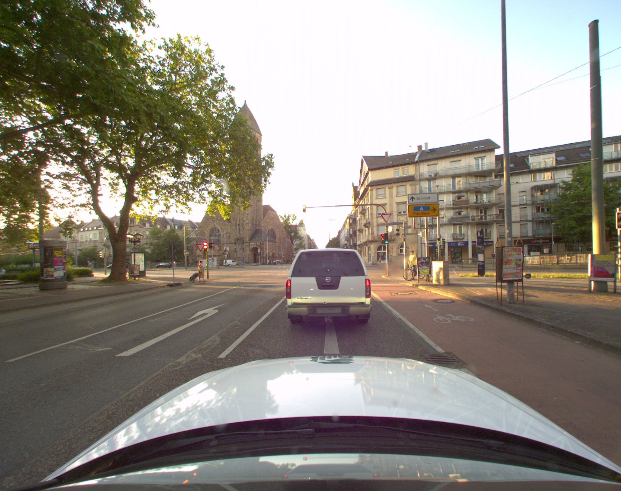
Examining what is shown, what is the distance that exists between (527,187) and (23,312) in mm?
58628

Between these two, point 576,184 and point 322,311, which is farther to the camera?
point 576,184

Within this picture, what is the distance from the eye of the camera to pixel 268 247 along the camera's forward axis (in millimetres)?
78395

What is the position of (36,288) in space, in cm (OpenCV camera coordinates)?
(-1676, 266, 1732)

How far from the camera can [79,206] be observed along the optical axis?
24.9 metres

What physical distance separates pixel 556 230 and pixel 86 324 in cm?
5410

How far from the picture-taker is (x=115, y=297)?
1324 cm

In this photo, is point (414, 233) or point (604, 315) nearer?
point (604, 315)

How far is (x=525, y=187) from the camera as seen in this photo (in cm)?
4276

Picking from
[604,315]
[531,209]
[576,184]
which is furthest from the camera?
[531,209]

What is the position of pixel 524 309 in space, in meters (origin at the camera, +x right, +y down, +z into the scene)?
(5.12, 1.50, 5.87)

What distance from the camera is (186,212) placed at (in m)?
26.3

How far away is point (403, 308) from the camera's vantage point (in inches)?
298

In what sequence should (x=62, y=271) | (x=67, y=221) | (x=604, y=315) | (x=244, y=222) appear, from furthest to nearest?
(x=244, y=222)
(x=67, y=221)
(x=62, y=271)
(x=604, y=315)

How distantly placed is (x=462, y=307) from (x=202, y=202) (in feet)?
84.5

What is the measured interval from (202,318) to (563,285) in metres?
12.9

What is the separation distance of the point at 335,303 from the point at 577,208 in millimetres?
46737

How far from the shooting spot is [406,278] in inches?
620

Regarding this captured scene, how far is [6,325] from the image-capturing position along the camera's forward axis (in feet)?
26.3

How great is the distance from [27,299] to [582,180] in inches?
2249

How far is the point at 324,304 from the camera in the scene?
17.6 ft

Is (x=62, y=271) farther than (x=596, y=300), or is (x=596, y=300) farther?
(x=62, y=271)

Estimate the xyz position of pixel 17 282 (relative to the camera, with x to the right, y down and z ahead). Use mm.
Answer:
(-20194, 2584, 19646)
